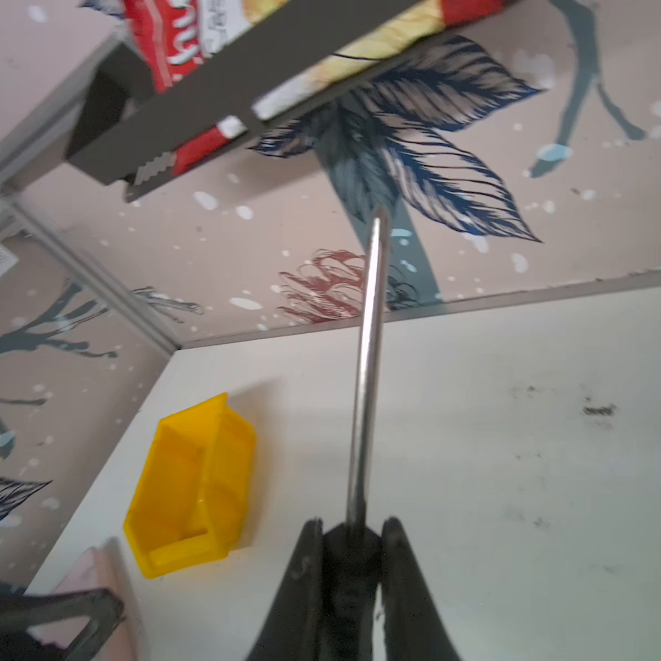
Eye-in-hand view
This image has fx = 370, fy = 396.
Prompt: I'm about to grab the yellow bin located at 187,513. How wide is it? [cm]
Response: 15.0 centimetres.

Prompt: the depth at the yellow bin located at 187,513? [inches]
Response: 19.9 inches.

